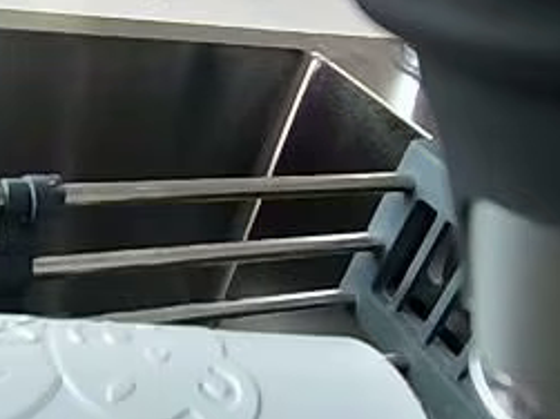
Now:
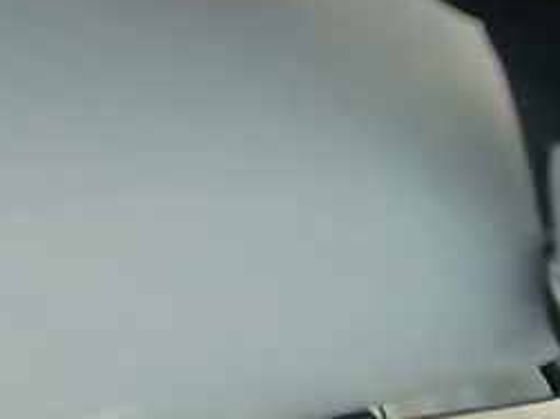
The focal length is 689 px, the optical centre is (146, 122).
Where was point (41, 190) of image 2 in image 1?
out of view
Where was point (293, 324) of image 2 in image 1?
out of view
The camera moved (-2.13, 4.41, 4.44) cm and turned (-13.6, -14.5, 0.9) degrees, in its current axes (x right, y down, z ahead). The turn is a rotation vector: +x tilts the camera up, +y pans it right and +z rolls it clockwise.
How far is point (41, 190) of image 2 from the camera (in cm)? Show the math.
Same point in image 1: out of view, so can't triangulate
Estimated depth ≈ 9.1 cm
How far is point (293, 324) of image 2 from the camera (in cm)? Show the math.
Same point in image 1: out of view, so can't triangulate
Estimated depth ≈ 9.2 cm
